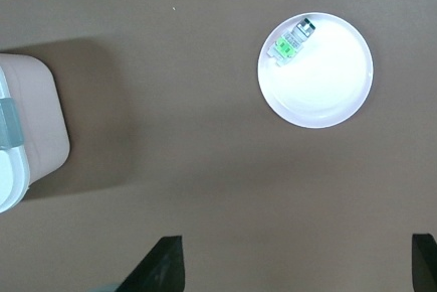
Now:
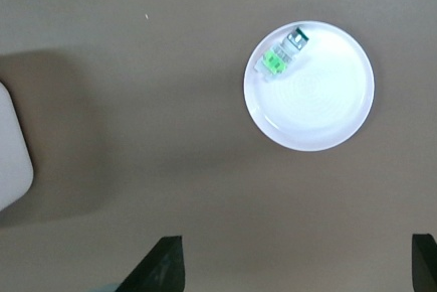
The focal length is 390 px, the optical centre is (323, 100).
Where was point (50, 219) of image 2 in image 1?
[82, 190]
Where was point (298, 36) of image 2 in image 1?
[306, 25]
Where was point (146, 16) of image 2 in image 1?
[173, 8]
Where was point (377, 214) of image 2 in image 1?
[376, 189]
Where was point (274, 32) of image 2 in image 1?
[285, 22]
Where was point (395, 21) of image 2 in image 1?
[391, 13]
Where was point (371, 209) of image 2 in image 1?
[370, 184]
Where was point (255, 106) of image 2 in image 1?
[268, 87]
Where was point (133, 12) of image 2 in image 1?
[162, 5]
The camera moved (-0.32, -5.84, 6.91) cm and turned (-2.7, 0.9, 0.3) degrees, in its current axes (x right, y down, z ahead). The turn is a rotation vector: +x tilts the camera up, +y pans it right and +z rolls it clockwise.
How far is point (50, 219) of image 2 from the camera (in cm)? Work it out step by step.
In image 1: (82, 190)
Lens distortion: small
With the camera's turn undone = (82, 190) rotated by (2.7, -0.9, -0.3) degrees = (76, 173)
Shift in y = 173 − 219 = -46 px
Pixels from centre = 173 − 100 = 73 px
Depth = (focal length × move down − pixels from centre × move ahead) / shift = (390 × (-5.84) − 73 × 6.91) / (-46) = (-2277.6 − 504.43) / (-46) = -2782.03 / (-46) = 60.5 cm
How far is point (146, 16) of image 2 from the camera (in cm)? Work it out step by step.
In image 1: (173, 8)
Lens distortion: small
With the camera's turn undone = (173, 8) rotated by (2.7, -0.9, -0.3) degrees = (163, -11)
Shift in y = -11 − 16 = -27 px
Pixels from centre = -11 − 100 = -111 px
Depth = (focal length × move down − pixels from centre × move ahead) / shift = (390 × (-5.84) − (-111) × 6.91) / (-27) = (-2277.6 − (-767.01)) / (-27) = -1510.59 / (-27) = 55.9 cm
